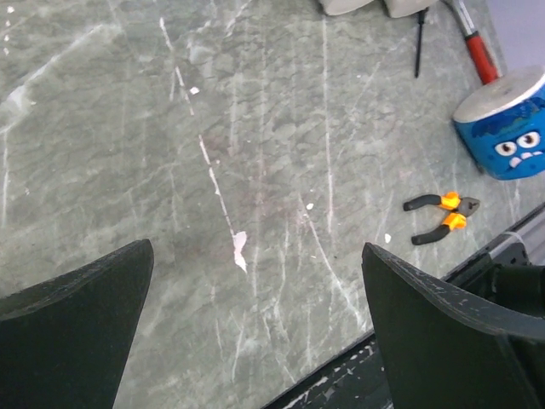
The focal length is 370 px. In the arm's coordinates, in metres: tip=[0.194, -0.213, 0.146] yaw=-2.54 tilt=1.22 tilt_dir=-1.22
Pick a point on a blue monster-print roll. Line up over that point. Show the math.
Blue monster-print roll: at (516, 127)
Spot straight below the gripper: (155, 270)
Gap right in the picture: about 0.380 m
Gap up in the picture: about 0.182 m
Picture right, in the arm's axes = (cos(yaw), sin(yaw)) = (cos(-2.54), sin(-2.54)) = (-0.824, -0.566)
Picture up, in the arm's axes = (-sin(yaw), cos(yaw)) = (0.566, -0.824)
Move = gap right * picture right + gap up * picture up = 0.380 * (-0.824, -0.566) + 0.182 * (0.566, -0.824) = (-0.210, -0.365) m
Target = tip + move = (0.194, -0.213) + (-0.210, -0.365) = (-0.016, -0.578) m
Length of the move = sqrt((-0.210)^2 + (-0.365)^2) = 0.421 m
Lined up already (within 0.02 m)? 0.421 >= 0.02, so no
